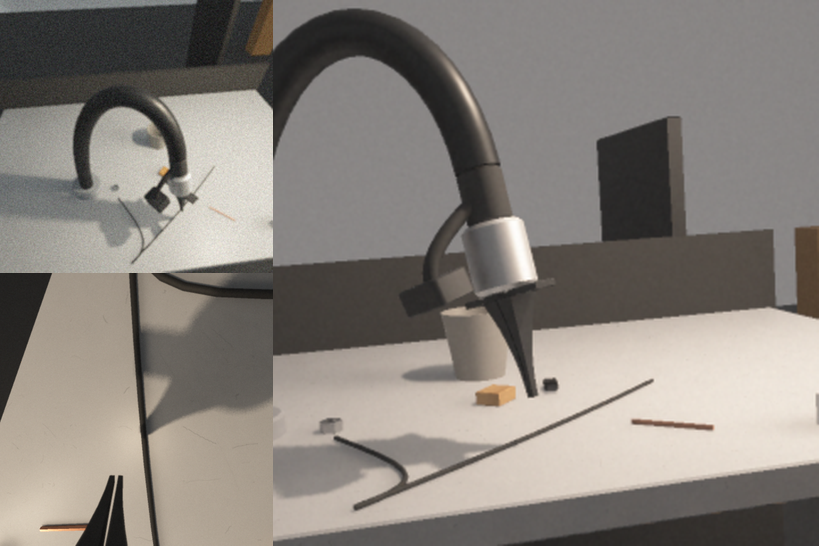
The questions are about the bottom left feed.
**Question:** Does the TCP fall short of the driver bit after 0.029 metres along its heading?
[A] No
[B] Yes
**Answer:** B

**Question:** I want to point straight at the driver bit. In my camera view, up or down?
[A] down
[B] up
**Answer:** A

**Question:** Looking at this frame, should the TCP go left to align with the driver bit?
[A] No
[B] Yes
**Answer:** B

